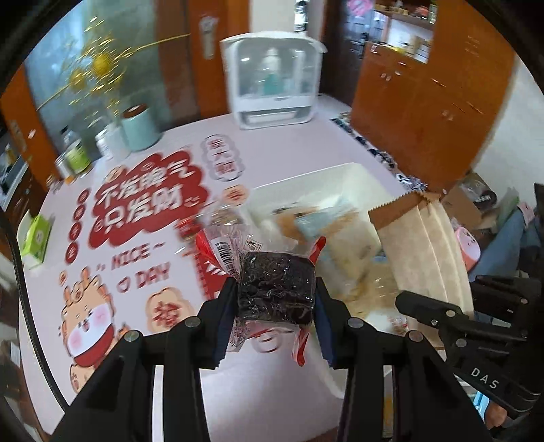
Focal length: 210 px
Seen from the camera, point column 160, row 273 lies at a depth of 32.5cm.
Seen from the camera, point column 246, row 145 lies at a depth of 53.2cm.
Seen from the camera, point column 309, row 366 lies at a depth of 25.2cm.
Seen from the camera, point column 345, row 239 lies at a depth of 29.9cm.
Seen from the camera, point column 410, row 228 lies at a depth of 11.8cm.
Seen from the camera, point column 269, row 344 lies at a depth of 27.0cm.
